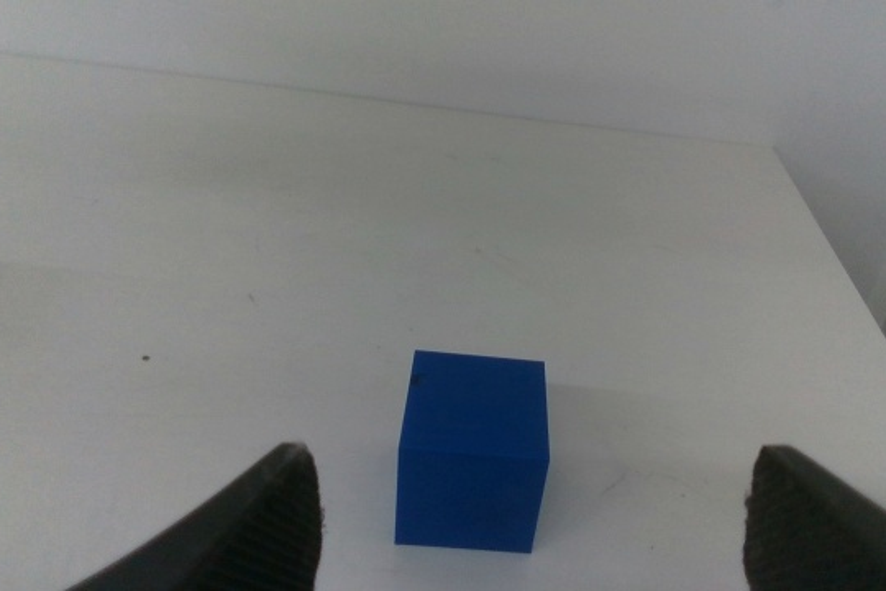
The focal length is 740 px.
lateral correction for the blue cube = 1.4 centimetres left
the blue cube ahead of fingertips along the gripper's pointing direction = 10.8 centimetres
